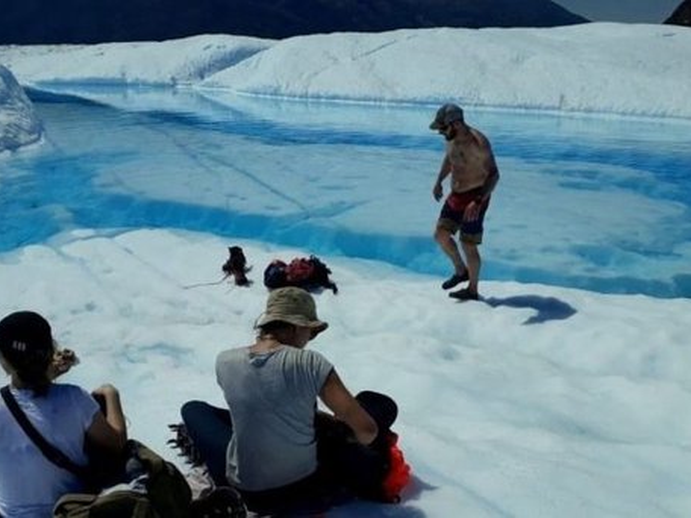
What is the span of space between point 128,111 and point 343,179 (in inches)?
707

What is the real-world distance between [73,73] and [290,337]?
49.7m

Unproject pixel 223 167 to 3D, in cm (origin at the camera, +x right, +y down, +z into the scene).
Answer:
(-255, -192, 1524)

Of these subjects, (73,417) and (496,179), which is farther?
(496,179)

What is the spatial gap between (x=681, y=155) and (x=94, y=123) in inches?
694

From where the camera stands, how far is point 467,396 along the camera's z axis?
5163 mm

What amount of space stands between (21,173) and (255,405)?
13.1 meters

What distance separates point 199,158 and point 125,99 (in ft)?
72.1

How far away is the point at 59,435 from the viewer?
283cm

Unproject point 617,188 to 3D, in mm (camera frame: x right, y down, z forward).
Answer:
(5008, -1300, 13860)

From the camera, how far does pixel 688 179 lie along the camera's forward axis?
50.5ft

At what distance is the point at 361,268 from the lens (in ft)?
28.4

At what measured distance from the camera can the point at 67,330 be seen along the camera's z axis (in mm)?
6406

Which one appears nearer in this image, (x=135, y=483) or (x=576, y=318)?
(x=135, y=483)

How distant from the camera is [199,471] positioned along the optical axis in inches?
147

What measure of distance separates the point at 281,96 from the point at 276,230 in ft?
91.8

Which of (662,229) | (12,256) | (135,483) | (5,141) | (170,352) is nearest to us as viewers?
(135,483)

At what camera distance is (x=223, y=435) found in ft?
11.1

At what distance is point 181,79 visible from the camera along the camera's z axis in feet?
150

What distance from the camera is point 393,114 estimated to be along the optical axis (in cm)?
2902

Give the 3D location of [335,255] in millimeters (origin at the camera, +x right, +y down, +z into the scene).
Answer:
(-128, -48, 9391)

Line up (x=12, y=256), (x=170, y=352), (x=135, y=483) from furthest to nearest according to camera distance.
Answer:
(x=12, y=256) → (x=170, y=352) → (x=135, y=483)

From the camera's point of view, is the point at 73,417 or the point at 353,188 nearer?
the point at 73,417
